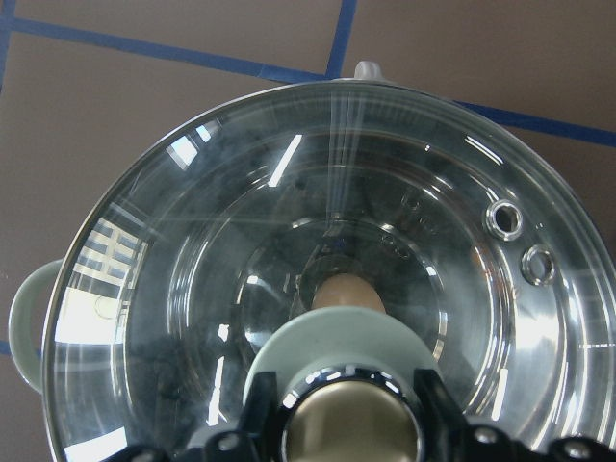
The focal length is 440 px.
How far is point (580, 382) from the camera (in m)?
0.192
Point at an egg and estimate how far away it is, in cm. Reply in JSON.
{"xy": [347, 292], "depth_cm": 26.0}
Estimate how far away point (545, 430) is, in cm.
20.7
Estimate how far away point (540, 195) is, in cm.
19.6
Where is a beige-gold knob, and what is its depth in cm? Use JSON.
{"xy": [351, 428], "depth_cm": 12.8}
